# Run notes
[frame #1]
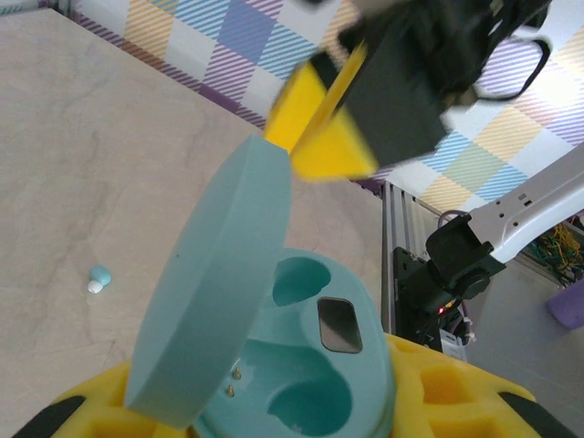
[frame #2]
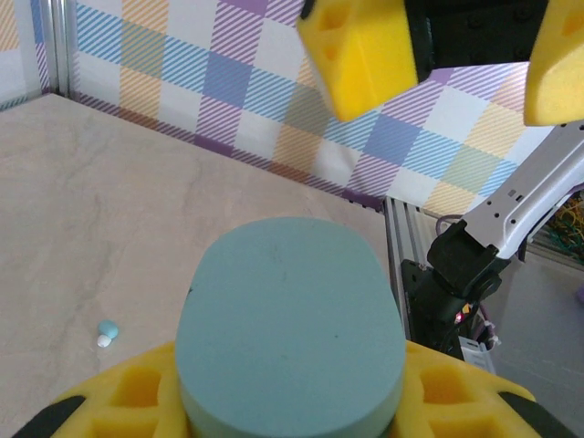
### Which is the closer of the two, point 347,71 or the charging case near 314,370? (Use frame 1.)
The charging case near 314,370

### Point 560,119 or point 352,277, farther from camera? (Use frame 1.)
Point 560,119

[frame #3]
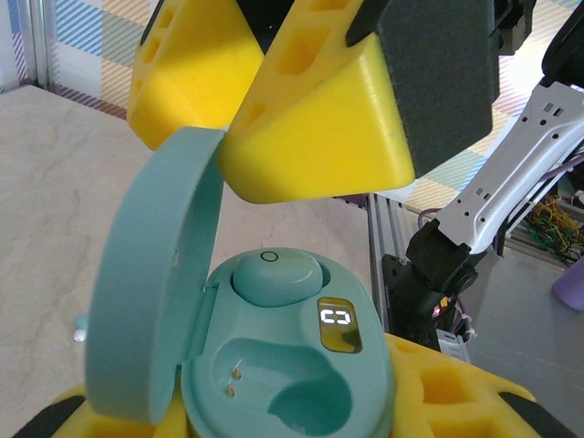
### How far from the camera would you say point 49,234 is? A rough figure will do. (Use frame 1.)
352 mm

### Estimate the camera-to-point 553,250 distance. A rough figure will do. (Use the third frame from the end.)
892 mm

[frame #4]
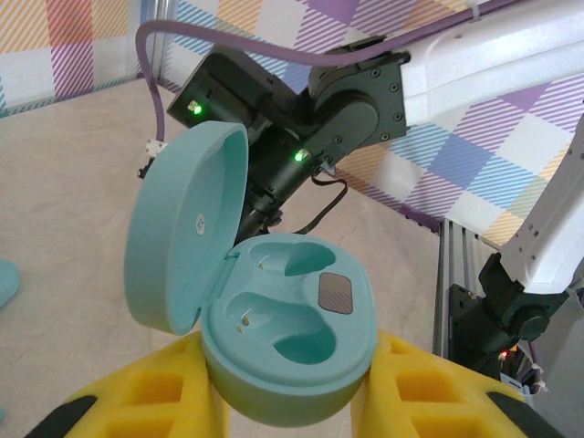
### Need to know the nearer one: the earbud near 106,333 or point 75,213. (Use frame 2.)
The earbud near 106,333

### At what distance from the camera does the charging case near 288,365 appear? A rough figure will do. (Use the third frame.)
69 mm

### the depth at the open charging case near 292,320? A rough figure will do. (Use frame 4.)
83 mm

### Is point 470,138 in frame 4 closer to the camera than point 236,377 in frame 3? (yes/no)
No

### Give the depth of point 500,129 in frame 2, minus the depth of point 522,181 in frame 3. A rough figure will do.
300 mm

